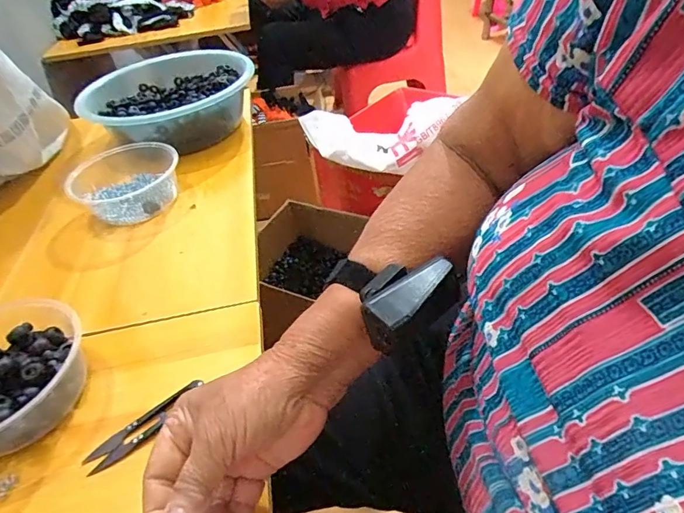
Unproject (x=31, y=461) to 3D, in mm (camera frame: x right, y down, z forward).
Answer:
(-246, 163, 358)

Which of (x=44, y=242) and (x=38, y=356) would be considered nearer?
(x=38, y=356)

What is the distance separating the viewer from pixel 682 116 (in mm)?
149

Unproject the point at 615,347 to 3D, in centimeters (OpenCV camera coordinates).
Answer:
(10.5, 3.5, 17.3)

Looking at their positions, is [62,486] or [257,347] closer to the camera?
[62,486]

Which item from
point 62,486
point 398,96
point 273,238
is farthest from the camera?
point 398,96

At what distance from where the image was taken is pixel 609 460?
172mm

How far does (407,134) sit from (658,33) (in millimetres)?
672

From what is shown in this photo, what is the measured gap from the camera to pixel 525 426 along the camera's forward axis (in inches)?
8.39

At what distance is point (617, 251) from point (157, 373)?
0.379 metres

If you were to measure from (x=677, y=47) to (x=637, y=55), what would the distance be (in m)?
0.012

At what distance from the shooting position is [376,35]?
1528 mm

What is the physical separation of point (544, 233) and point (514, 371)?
7.0 cm

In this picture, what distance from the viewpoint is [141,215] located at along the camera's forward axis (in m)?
0.595

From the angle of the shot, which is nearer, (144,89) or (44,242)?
(44,242)

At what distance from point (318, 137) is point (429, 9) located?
1.008 m

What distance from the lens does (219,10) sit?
55.44 inches

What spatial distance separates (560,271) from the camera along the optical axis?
0.629 ft

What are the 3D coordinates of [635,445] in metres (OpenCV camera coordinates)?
(0.105, 0.068, 0.161)

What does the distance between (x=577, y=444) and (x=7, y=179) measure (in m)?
0.801

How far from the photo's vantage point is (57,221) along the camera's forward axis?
614 millimetres

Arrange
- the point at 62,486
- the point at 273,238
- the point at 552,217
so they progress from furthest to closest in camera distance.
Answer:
the point at 273,238 > the point at 62,486 > the point at 552,217

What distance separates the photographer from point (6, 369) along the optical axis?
37.6 centimetres
